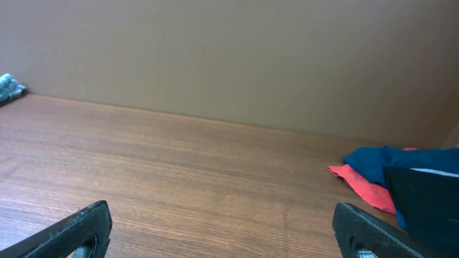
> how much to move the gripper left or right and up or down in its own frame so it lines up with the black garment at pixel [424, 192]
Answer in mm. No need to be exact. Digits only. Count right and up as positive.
296, -161
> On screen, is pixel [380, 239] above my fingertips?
no
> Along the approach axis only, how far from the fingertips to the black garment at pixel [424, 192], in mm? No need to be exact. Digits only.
206
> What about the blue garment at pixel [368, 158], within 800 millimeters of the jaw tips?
yes
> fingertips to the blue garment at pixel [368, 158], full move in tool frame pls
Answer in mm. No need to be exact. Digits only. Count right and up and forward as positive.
271, -168, 312
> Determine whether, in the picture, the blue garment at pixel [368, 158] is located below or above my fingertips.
above
